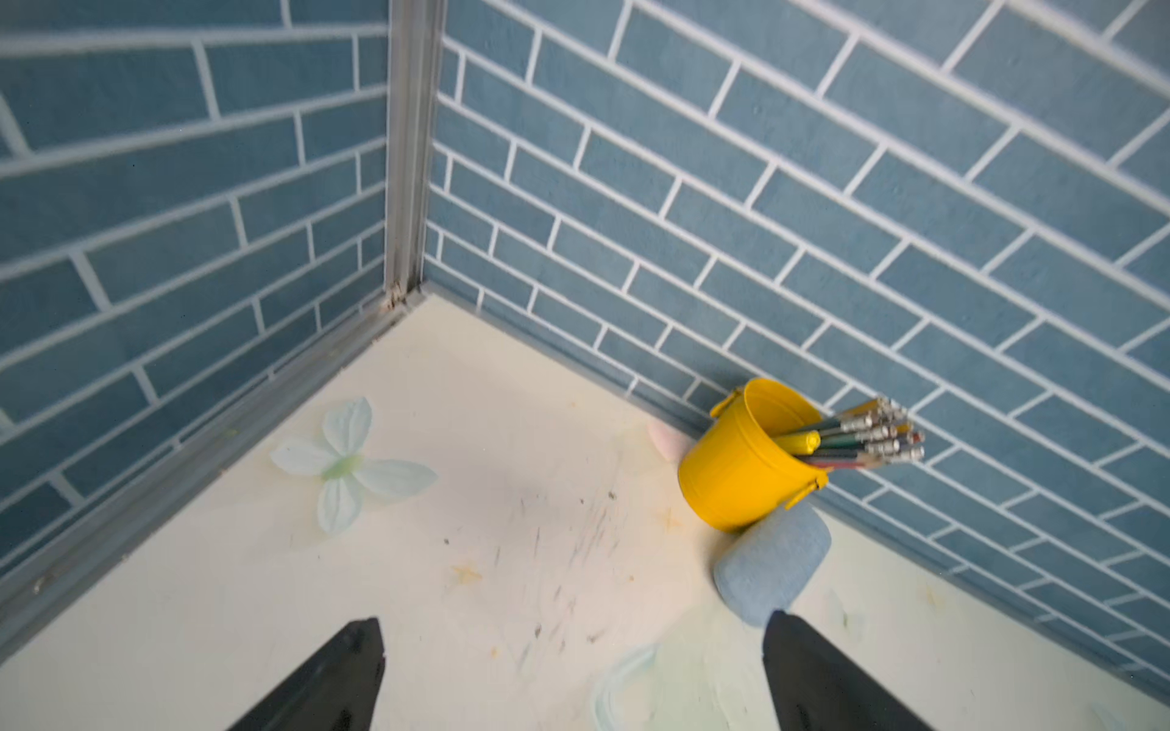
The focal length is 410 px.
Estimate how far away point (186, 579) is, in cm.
25.1
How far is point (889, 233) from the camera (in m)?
0.325
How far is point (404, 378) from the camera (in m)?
0.396
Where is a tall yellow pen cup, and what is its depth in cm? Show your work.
Position in the image: (741, 476)
Edge pixels: (684, 496), (819, 413)
Size in pixels = √((819 − 684)² + (496 − 413)²) = 158 px
Actual size ≈ 14.8 cm
Distance from the camera = focal length × actual size ÷ size in pixels = 410 × 14.8 ÷ 158 = 38.4 cm
